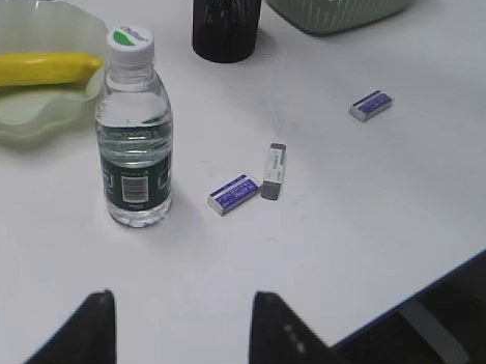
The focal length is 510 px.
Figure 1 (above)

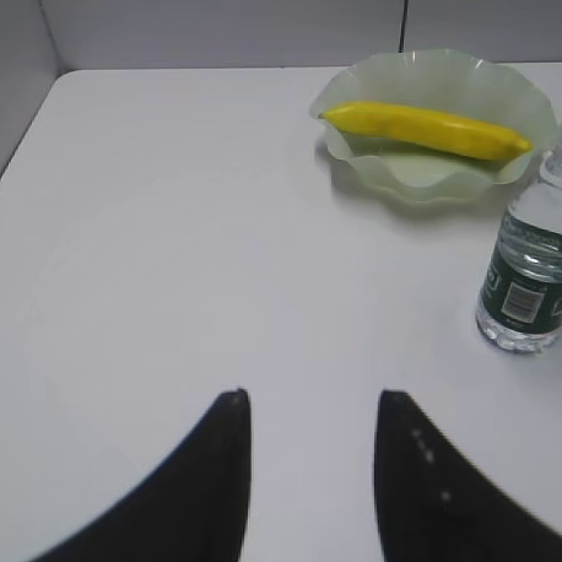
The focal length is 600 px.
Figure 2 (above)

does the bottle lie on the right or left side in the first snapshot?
Left.
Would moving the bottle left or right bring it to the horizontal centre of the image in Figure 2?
Left.
